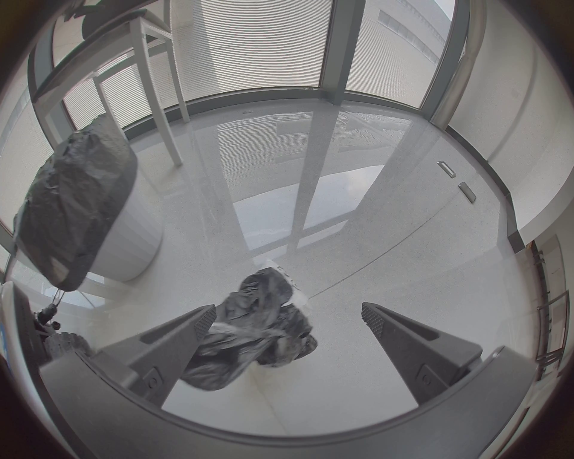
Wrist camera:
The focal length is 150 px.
- estimated depth of the spot at 250,255: 11in.
- the spot at 215,126 z-depth: 21in.
- closest between the spot at 175,209 and the spot at 313,169: The spot at 175,209.
- Distance (the spot at 161,166, the spot at 215,126): 11in.
